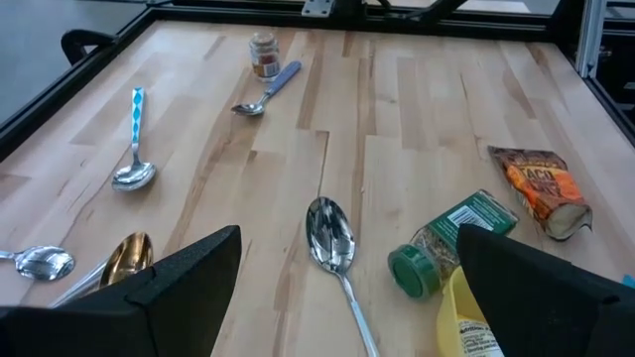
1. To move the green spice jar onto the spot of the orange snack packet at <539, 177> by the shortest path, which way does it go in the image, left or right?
right
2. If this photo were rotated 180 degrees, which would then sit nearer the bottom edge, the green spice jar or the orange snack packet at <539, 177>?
the orange snack packet
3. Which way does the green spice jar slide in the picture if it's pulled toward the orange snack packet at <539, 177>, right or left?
right
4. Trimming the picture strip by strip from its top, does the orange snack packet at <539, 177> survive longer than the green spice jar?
no
